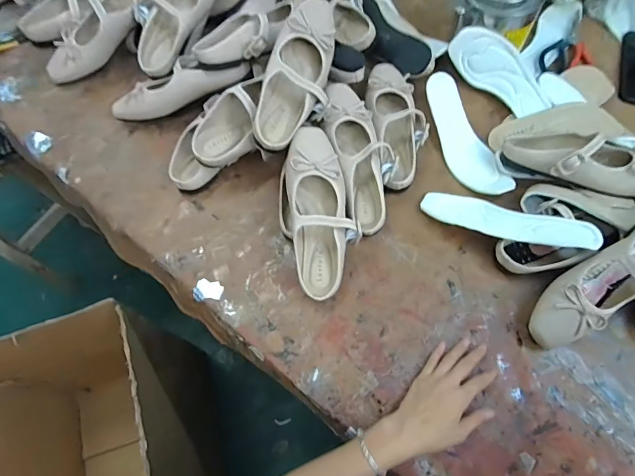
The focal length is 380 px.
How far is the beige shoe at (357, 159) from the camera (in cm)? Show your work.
Opposite edges: (333, 82), (378, 230)
Real span across the line of sight ≈ 23.9 cm
Span in pixels = sqrt((378 - 333)^2 + (230 - 82)^2) = 155 px
Distance = focal length * real span / span in pixels = 380 * 23.9 / 155 = 58.6 cm
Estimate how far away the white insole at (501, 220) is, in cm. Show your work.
Opposite edges: (420, 203), (603, 243)
Real span across the line of sight ≈ 27.2 cm
Span in pixels = sqrt((603 - 420)^2 + (243 - 203)^2) = 187 px
Distance = focal length * real span / span in pixels = 380 * 27.2 / 187 = 55.3 cm
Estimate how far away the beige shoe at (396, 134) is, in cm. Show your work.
Opposite edges: (381, 62), (409, 186)
Real span across the line of sight ≈ 21.2 cm
Span in pixels = sqrt((409 - 381)^2 + (186 - 62)^2) = 127 px
Distance = focal length * real span / span in pixels = 380 * 21.2 / 127 = 63.4 cm
